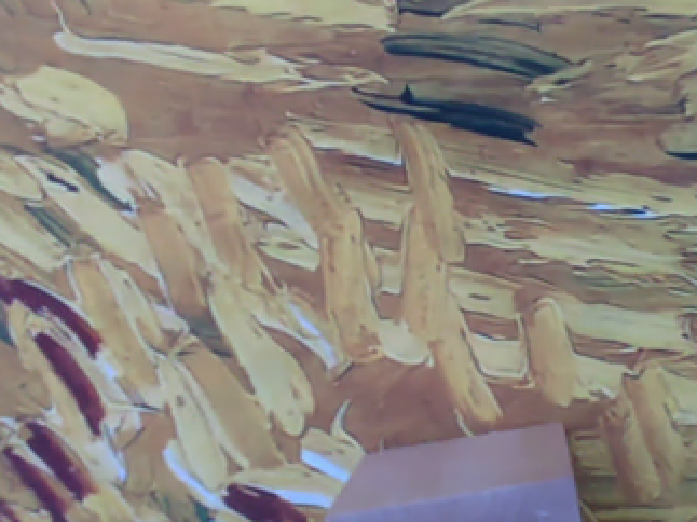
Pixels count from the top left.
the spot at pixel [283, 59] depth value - 29.1 centimetres
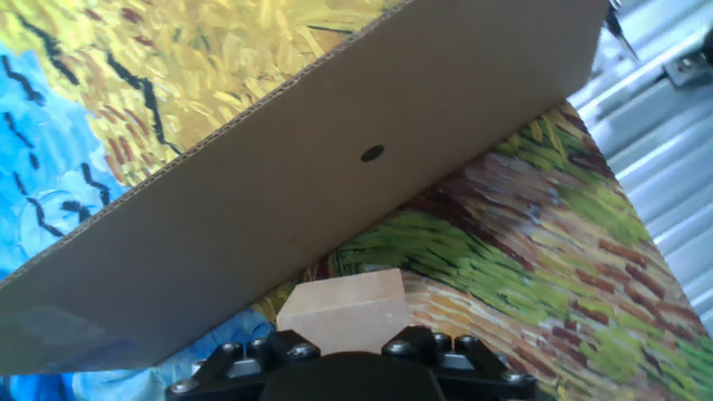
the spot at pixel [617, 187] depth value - 53.5 centimetres
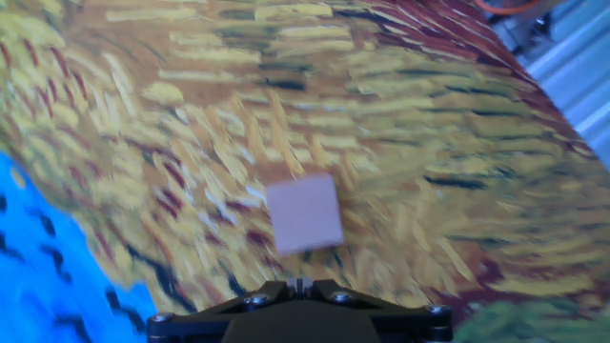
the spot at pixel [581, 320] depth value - 45.0 centimetres
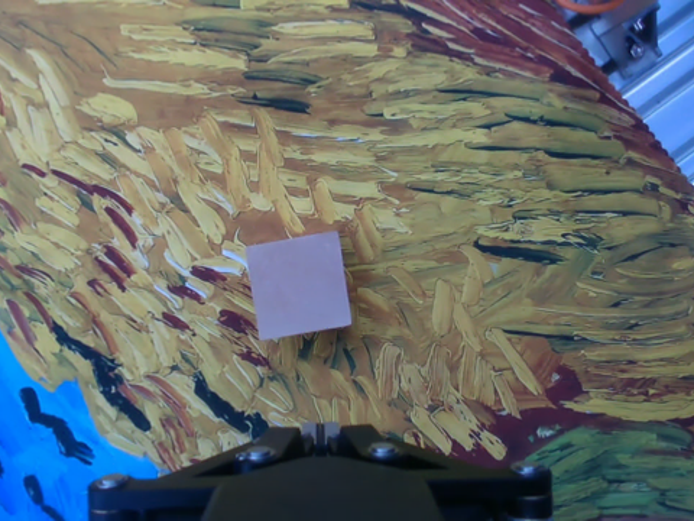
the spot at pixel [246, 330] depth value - 45.9 centimetres
